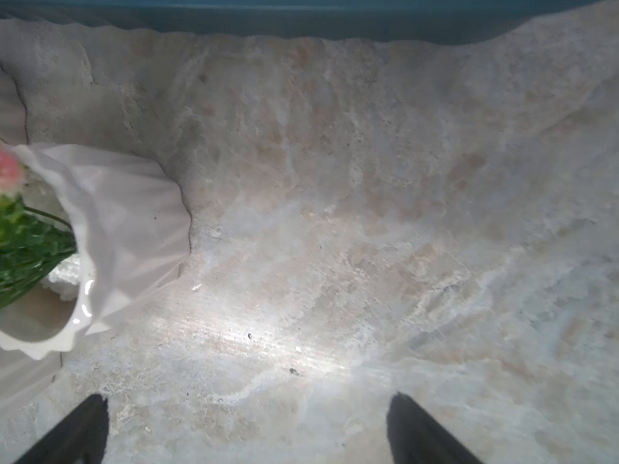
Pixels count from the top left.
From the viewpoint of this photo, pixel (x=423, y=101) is 6.5 inches away.
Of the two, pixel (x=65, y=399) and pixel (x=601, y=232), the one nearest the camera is pixel (x=601, y=232).
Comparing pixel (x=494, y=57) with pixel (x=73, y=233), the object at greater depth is pixel (x=494, y=57).
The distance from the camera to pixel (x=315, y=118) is 6.7 inches.
